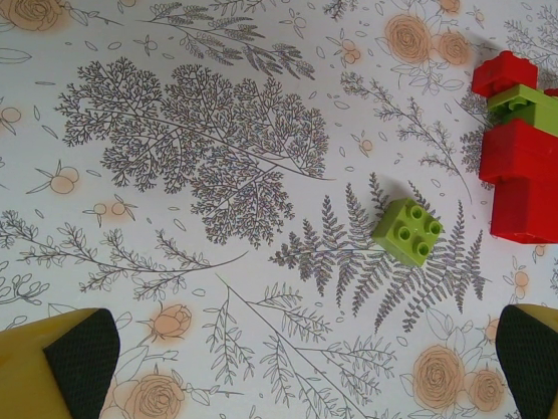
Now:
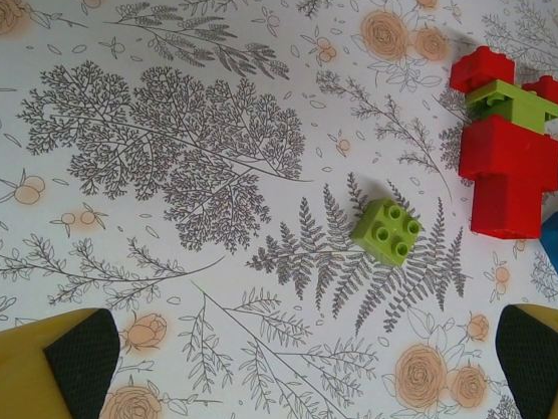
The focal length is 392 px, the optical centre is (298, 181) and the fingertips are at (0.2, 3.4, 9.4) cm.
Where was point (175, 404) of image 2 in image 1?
[197, 394]
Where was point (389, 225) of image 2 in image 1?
[411, 225]
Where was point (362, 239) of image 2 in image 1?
[384, 238]
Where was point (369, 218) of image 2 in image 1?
[391, 218]
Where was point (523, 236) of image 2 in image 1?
[543, 241]
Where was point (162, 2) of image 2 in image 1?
[193, 2]
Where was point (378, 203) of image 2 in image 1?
[400, 203]
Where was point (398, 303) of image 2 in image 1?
[417, 304]
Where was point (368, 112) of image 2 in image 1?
[391, 113]
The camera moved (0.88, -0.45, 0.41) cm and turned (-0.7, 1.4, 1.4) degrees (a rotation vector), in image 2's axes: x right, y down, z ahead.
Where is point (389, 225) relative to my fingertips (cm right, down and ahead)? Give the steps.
Match in image 1: (411, 225)
Lens distortion: small
Without the rotation = (411, 225) rotated by (0.7, -1.4, -1.4) degrees = (402, 217)
Shift in x = 402 - 389 = 13 px
Pixels from centre = 402 - 298 = 104 px
Depth = (focal length * move right - pixels from centre * move ahead) / shift = (392 * 0.88 - 104 * 0.41) / 13 = (344.96 - 42.64) / 13 = 302.32 / 13 = 23.3 cm
Right of the camera = (x - centre x) * depth / focal length = (389 - 298) * 23.3 / 392 = 5.4 cm
Down from the camera = (y - centre y) * depth / focal length = (225 - 181) * 23.3 / 392 = 2.6 cm
Offset = (right, down, depth) - fingertips = (5.4, 2.6, 23.3) - (0.2, 3.4, 9.4) = (5.2, -0.8, 13.9) cm
Is that point where the fingertips would close? no
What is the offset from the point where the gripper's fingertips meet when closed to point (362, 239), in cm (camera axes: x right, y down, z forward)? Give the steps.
Match in image 1: (384, 238)
Lens distortion: small
Without the rotation = (384, 238) rotated by (0.7, -1.4, -1.4) degrees = (375, 231)
Shift in x = 375 - 362 = 13 px
Pixels from centre = 375 - 298 = 77 px
Depth = (focal length * move right - pixels from centre * move ahead) / shift = (392 * 0.88 - 77 * 0.41) / 13 = (344.96 - 31.57) / 13 = 313.39 / 13 = 24.1 cm
Right of the camera = (x - centre x) * depth / focal length = (362 - 298) * 24.1 / 392 = 3.9 cm
Down from the camera = (y - centre y) * depth / focal length = (239 - 181) * 24.1 / 392 = 3.6 cm
Offset = (right, down, depth) - fingertips = (3.9, 3.6, 24.1) - (0.2, 3.4, 9.4) = (3.7, 0.2, 14.7) cm
Is that point where the fingertips would close? no
